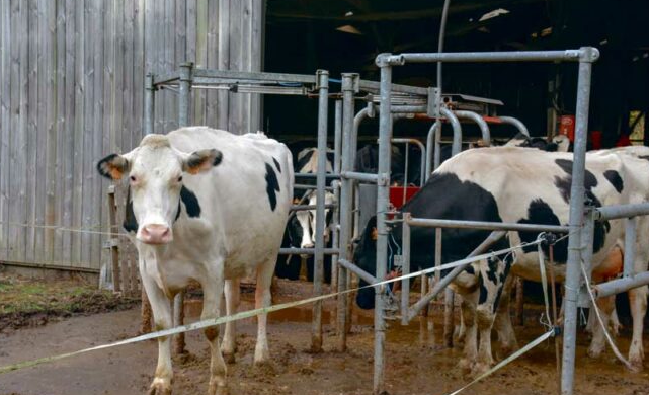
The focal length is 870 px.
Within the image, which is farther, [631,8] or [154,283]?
[631,8]

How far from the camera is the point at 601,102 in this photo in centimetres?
1424

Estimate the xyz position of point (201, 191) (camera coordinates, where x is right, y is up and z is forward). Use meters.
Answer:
(-0.91, 0.04, 6.47)

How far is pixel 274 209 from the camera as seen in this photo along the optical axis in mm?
7608

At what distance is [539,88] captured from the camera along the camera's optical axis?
50.7 ft

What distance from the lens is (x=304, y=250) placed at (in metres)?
8.26

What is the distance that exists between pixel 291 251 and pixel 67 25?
577 centimetres

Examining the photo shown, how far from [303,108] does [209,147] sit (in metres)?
10.1

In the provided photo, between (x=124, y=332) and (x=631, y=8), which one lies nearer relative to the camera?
(x=124, y=332)

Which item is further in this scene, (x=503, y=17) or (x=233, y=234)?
(x=503, y=17)

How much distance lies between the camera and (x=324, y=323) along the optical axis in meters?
9.74

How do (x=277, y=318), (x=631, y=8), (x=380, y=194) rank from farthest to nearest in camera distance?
(x=631, y=8), (x=277, y=318), (x=380, y=194)

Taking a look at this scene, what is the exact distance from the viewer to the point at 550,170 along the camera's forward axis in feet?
26.1

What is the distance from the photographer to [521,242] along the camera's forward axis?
7650mm

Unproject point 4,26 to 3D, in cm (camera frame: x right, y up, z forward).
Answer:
(-464, 247, 1263)

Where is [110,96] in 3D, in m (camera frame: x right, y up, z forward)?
(-2.88, 1.36, 11.77)

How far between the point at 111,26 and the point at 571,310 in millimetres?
8386

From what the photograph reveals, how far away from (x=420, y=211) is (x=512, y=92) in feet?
28.9

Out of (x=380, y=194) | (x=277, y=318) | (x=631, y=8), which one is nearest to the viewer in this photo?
(x=380, y=194)

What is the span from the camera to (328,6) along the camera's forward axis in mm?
13541

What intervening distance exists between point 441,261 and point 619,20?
7.72m

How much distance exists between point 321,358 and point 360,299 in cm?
80

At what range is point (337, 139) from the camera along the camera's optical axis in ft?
29.0
